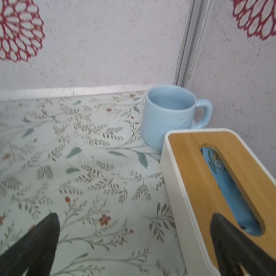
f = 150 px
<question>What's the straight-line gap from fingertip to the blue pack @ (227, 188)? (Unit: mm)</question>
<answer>177 mm</answer>
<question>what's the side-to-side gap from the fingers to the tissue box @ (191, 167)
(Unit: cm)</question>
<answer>Right: 7.4 cm</answer>
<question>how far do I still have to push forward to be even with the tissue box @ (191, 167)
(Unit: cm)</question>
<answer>10.6 cm</answer>
